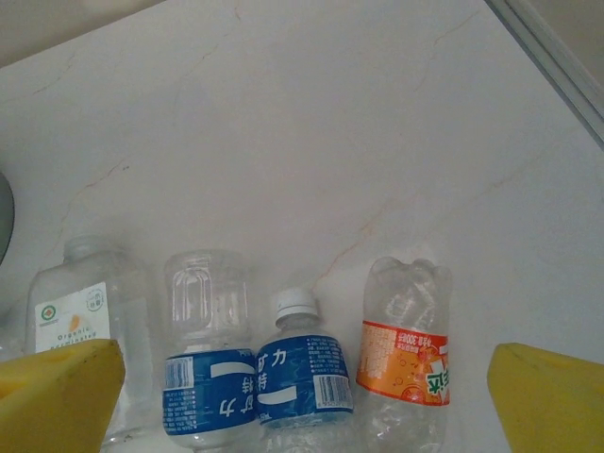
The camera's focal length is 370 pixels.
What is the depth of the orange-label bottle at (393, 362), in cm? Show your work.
Physical size ≈ 5.4 cm
Edge pixels: (360, 356), (448, 373)
Size in the image = sqrt((448 - 360)^2 + (373 - 356)^2) = 90 px
Distance from the camera = focal length * physical size / size in the image = 370 * 5.4 / 90 = 22.2 cm
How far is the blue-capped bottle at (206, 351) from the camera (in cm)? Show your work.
Physical size ≈ 5.4 cm
Edge pixels: (171, 351), (251, 351)
Size in the image = 251 - 171 = 80 px
Distance from the camera = focal length * physical size / size in the image = 370 * 5.4 / 80 = 25.0 cm
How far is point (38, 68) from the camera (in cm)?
46.1
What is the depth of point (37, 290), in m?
0.288
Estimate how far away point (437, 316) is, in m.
0.225
